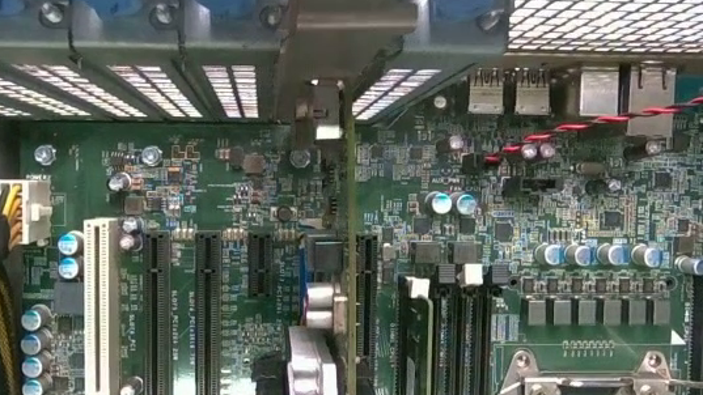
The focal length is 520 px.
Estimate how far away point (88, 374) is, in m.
0.19
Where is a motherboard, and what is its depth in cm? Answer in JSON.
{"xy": [524, 284], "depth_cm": 20.9}
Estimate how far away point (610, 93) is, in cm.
18.0
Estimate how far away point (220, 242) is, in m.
0.20
